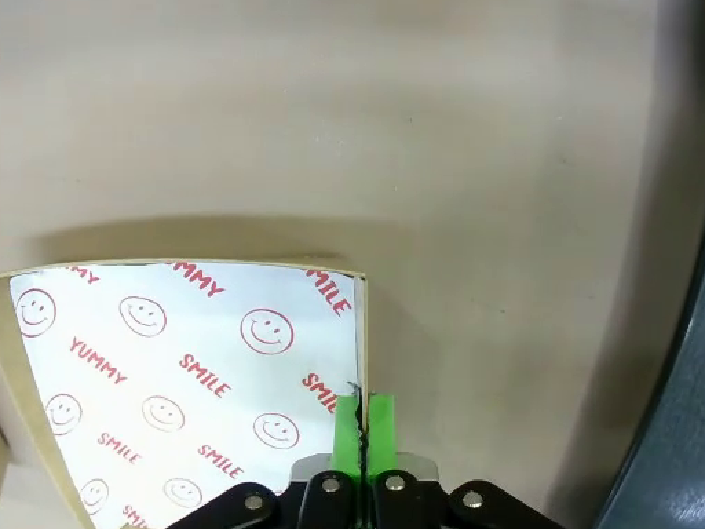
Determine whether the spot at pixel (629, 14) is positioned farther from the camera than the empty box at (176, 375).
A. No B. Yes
A.
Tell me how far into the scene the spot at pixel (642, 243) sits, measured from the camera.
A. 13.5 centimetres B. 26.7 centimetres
A.
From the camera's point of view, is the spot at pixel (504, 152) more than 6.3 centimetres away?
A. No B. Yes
B.
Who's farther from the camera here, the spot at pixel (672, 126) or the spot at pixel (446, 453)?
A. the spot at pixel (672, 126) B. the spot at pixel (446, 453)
B.
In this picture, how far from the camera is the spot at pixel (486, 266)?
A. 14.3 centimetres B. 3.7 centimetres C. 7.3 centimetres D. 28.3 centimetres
A.
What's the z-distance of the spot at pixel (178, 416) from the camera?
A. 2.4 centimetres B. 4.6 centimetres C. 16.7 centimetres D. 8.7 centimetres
C.
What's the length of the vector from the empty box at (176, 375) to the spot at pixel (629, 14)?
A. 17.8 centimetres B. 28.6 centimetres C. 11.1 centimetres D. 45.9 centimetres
A.
